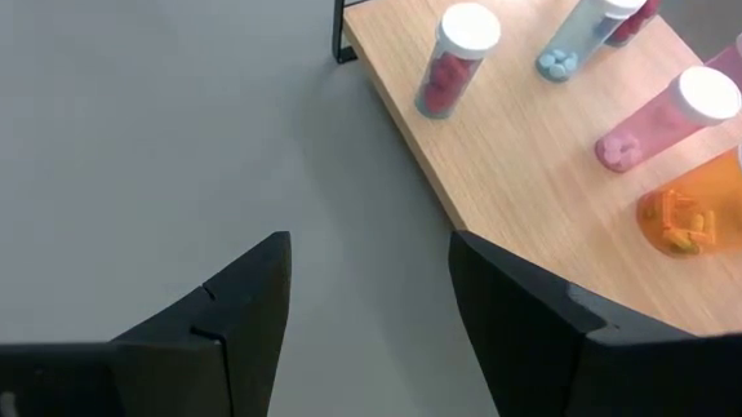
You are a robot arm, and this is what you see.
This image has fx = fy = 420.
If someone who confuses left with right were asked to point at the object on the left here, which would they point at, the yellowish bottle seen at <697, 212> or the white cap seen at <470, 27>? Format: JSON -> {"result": "the yellowish bottle"}
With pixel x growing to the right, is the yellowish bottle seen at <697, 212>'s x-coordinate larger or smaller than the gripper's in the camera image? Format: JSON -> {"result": "larger"}
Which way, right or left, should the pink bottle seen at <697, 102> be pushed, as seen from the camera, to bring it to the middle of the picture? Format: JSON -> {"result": "left"}
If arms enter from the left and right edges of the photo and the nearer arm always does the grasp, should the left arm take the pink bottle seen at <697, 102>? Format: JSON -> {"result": "no"}
